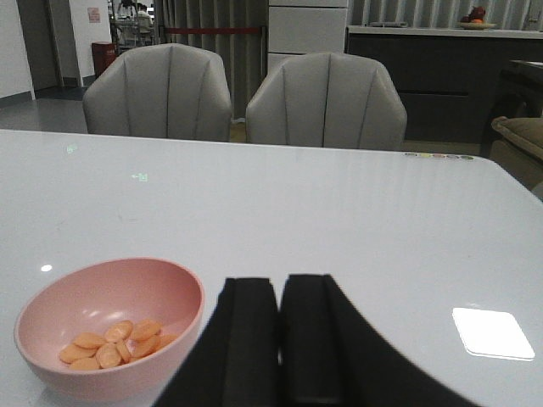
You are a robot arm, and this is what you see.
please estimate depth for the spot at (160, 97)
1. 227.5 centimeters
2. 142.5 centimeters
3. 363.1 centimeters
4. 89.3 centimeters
2
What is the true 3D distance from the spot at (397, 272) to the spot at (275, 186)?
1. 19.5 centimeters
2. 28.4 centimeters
2
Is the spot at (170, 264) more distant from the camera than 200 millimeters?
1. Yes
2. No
1
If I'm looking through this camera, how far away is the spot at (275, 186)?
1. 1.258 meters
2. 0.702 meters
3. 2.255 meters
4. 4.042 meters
2
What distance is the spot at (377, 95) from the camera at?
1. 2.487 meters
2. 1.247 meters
2
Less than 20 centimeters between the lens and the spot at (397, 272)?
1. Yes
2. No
2
